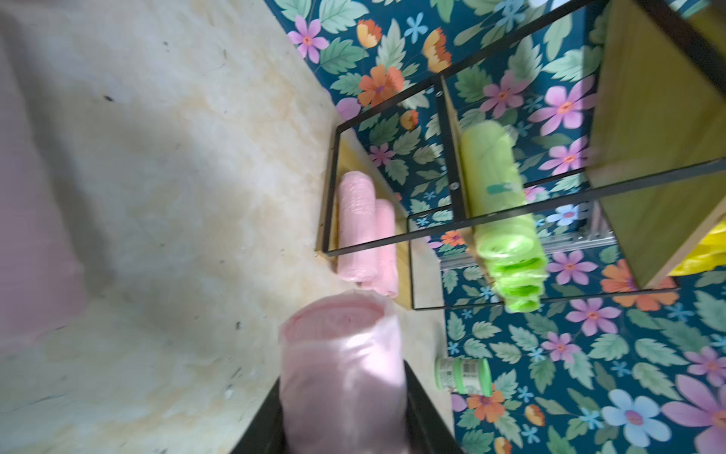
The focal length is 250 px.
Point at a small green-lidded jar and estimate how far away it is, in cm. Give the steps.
Position in the image: (462, 375)
Edge pixels: (435, 376), (491, 377)
Apparent size = sqrt((491 - 435)^2 + (377 - 376)^2) = 56 px
Actual size ≈ 11.6 cm
Distance from the camera = focal length * actual size / apparent size = 250 * 11.6 / 56 = 51.8 cm
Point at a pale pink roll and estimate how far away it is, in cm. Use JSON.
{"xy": [356, 265], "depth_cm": 30.7}
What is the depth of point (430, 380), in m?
0.542
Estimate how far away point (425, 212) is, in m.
0.674
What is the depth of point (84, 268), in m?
0.145
